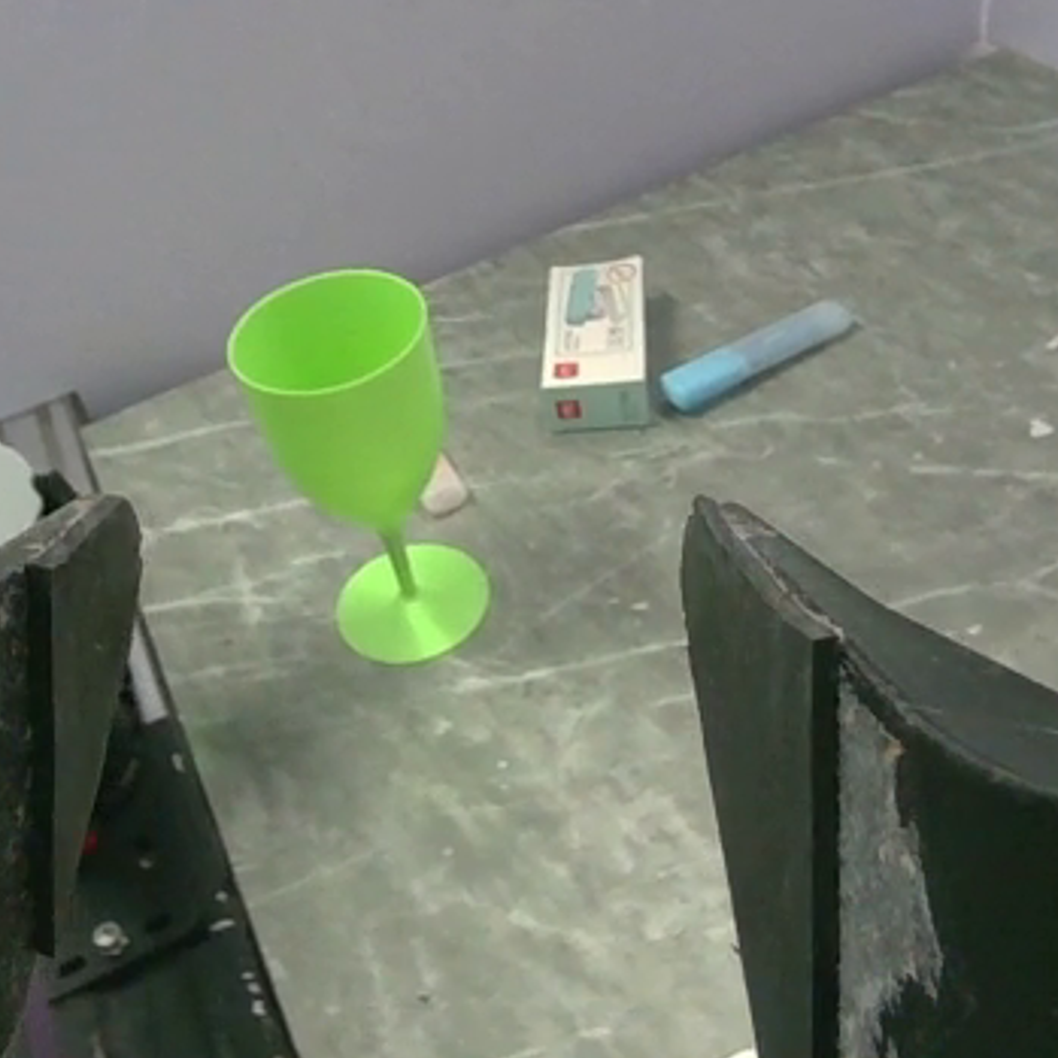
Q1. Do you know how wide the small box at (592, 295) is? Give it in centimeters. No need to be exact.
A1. 5 centimeters

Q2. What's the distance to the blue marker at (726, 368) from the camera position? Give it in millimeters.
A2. 707 millimeters

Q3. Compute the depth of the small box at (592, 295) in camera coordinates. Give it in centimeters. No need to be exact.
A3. 75 centimeters

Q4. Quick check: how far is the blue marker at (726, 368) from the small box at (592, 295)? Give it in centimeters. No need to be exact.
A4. 9 centimeters

